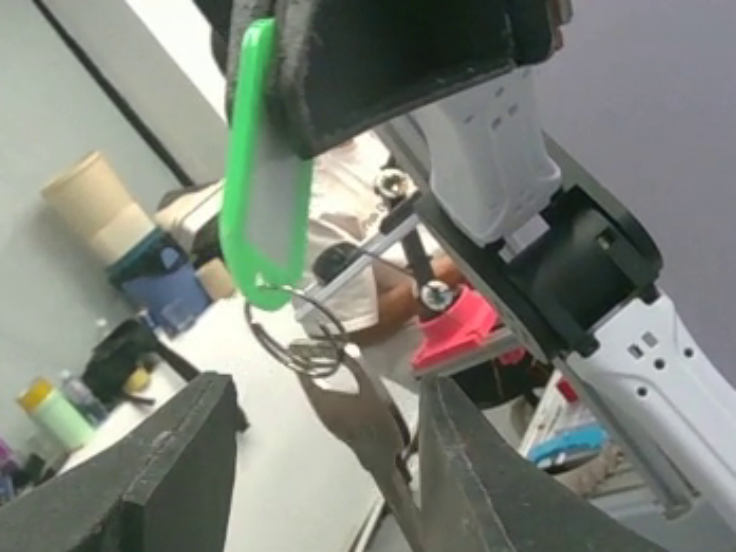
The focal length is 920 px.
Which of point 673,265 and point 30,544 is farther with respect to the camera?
point 673,265

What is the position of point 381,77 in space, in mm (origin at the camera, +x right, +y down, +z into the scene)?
(2, -36, 166)

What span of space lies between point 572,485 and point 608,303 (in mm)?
571

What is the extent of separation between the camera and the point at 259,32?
14.3cm

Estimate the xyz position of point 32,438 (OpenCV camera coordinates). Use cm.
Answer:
(-98.8, 48.0, 268.7)

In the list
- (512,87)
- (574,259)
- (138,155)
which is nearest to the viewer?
(512,87)

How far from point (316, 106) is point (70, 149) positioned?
3.31 meters

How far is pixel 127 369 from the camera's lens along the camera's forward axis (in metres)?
2.73

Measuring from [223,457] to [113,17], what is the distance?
3.44 m

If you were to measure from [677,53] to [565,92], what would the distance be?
0.311 ft

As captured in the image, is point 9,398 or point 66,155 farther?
point 66,155

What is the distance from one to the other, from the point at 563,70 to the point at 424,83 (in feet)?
1.91

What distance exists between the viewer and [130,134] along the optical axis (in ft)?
11.34

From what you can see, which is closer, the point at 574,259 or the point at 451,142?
the point at 451,142

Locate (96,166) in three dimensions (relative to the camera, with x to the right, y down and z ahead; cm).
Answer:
(-89.6, -36.2, 301.1)

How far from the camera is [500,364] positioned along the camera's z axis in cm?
151.9

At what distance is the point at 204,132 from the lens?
3437mm

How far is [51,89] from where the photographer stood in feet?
10.80

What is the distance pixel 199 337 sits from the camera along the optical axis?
2.94 m

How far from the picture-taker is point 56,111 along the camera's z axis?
128.44 inches

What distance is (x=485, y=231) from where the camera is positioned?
507 mm

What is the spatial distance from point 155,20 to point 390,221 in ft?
8.40

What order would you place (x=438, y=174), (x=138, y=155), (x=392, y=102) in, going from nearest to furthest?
(x=392, y=102)
(x=438, y=174)
(x=138, y=155)
